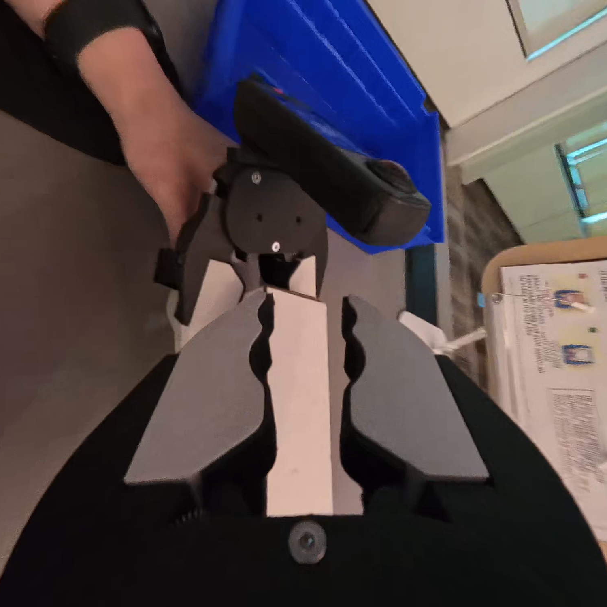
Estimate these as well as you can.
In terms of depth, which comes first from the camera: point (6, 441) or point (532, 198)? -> Point (6, 441) is nearer.
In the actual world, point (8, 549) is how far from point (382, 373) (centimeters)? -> I get 22.0 cm.
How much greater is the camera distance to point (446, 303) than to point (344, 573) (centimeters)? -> It's 58.2 cm deeper.
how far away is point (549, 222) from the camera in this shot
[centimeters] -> Its depth is about 444.9 cm.
